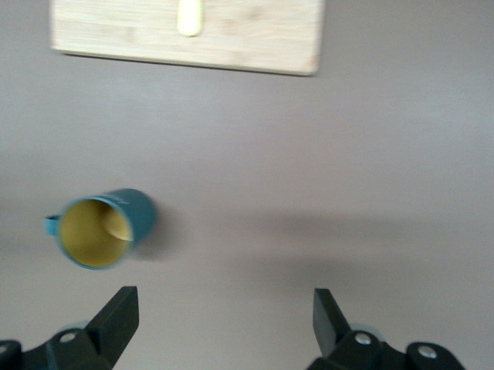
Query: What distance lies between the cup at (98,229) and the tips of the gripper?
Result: It's 28.8 centimetres.
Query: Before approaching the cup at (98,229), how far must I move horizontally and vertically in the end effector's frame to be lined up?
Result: You'd move 18.2 centimetres to the left and 2.2 centimetres down.
